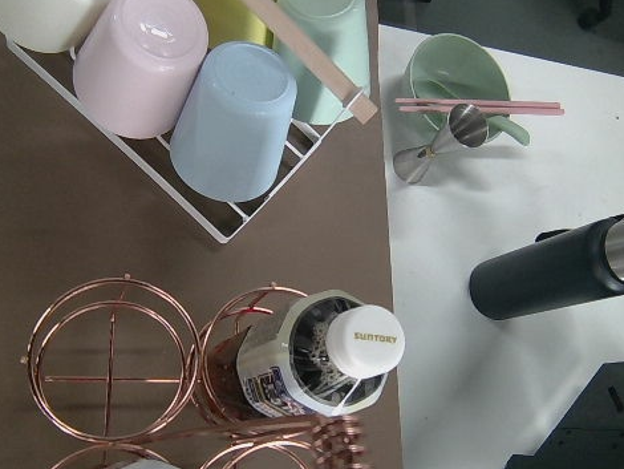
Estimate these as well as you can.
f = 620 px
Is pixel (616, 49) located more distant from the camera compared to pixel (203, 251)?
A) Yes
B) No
A
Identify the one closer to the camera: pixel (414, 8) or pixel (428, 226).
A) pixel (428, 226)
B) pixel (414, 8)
A
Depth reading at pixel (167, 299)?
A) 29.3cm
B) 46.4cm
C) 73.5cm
B
